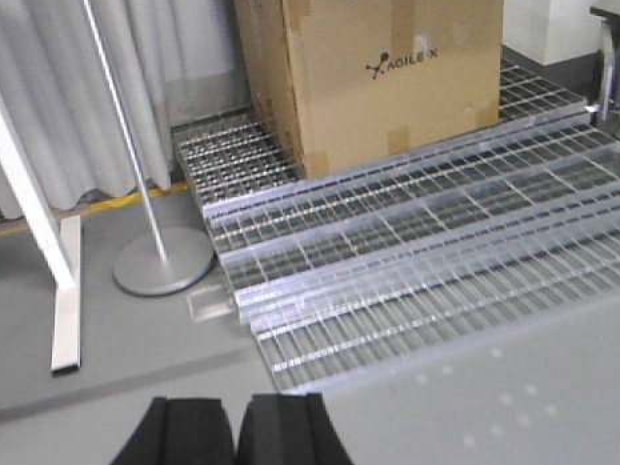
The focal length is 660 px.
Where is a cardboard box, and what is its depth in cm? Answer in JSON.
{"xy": [367, 71], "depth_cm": 138.3}
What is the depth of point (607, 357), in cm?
121.5
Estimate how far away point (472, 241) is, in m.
1.400
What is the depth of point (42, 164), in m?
1.916
